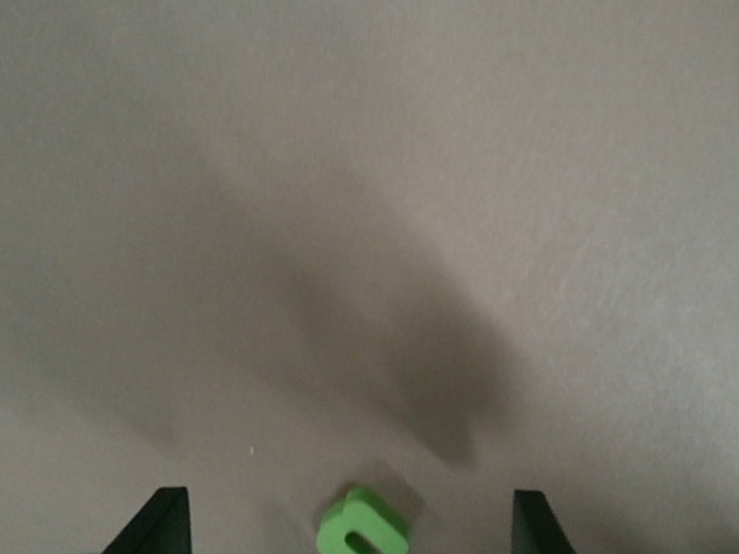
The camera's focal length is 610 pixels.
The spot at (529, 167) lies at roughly 0.16 metres from the camera.
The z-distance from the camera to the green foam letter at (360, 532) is 0.18 metres.
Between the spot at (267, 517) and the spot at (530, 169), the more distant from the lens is the spot at (267, 517).
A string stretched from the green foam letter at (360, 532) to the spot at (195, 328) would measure 0.08 metres.
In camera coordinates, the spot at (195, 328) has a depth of 0.18 metres.
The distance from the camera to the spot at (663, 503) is 0.17 metres.
